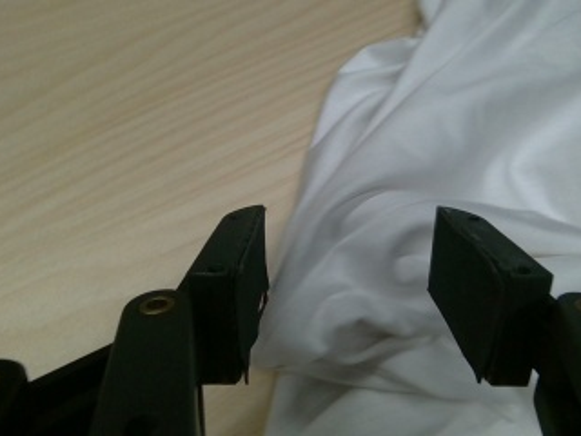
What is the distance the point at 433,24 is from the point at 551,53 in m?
0.064

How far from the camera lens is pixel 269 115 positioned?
0.185 m

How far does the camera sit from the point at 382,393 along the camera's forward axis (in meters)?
0.113

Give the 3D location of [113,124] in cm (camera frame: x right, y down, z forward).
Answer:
(-7.9, -4.2, 18.1)

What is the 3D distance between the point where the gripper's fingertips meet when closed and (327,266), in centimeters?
2.6

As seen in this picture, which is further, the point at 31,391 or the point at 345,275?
the point at 345,275

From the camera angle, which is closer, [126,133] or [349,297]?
[349,297]

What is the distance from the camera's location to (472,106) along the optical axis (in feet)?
0.592

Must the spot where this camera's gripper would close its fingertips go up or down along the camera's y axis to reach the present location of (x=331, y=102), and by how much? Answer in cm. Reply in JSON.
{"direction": "up", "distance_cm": 6.3}

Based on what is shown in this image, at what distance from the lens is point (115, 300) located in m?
0.144

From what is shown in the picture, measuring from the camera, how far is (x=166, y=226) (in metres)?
0.158

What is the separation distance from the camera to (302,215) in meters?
0.157

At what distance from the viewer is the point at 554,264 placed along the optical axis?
14.3 cm

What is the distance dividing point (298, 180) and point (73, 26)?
0.148m

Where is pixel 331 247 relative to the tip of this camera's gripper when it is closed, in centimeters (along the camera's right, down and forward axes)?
(-0.2, 0.3, 3.0)

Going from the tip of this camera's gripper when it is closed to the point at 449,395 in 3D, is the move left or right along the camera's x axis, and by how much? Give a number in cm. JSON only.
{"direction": "right", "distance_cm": 2.9}

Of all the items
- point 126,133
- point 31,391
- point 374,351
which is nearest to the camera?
point 31,391

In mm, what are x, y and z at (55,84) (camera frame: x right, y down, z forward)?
(-110, -62, 191)

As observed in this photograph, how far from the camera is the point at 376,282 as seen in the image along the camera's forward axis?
135mm

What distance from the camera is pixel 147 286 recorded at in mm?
146

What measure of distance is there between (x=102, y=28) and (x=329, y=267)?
17.6cm

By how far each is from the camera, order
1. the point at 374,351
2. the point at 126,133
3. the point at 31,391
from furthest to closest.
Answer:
1. the point at 126,133
2. the point at 374,351
3. the point at 31,391

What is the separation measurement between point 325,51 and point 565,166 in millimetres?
129

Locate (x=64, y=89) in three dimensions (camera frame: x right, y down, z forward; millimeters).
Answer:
(-105, -60, 189)

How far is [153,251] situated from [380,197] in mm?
90

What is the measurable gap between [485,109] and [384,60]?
5.7 cm
